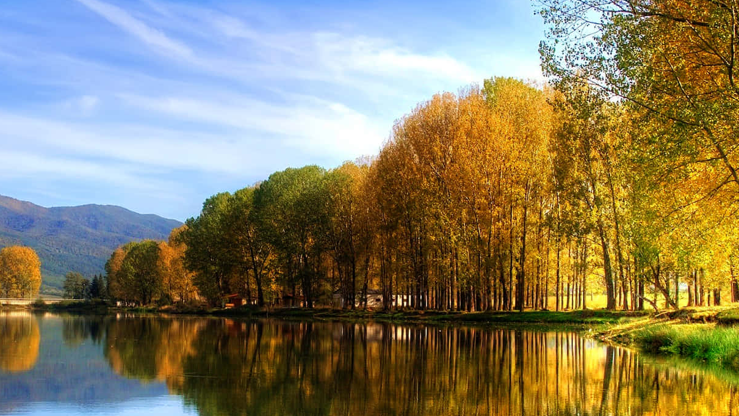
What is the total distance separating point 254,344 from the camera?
110ft

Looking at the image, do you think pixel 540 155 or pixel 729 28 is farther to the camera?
pixel 540 155

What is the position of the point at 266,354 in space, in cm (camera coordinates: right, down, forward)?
(-373, 532, 2749)

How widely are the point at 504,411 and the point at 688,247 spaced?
19.1 m

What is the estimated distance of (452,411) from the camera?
14.2 m

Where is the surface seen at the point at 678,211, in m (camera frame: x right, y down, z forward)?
(11.80, 0.14, 29.94)

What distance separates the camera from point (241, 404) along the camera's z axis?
14973mm

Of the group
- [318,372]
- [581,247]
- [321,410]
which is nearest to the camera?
[321,410]

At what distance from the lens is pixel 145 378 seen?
19.7 m

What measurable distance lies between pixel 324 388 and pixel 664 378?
8.42m

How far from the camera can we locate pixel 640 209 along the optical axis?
32.8 m

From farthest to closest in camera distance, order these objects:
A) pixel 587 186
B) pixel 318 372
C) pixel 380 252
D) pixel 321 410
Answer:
1. pixel 380 252
2. pixel 587 186
3. pixel 318 372
4. pixel 321 410

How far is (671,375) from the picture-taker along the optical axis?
1976 centimetres

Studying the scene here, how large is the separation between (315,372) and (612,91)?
598 inches

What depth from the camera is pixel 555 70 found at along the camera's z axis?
28999mm

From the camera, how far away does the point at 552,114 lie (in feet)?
175

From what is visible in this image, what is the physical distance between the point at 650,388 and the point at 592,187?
31.4 metres

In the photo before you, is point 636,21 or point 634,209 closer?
point 636,21

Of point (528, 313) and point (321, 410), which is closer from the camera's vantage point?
point (321, 410)

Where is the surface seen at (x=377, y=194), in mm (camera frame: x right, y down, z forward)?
(654, -1138, 64841)

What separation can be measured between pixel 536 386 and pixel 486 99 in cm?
4553

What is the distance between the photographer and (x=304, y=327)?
168 feet

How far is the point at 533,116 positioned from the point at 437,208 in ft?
30.9
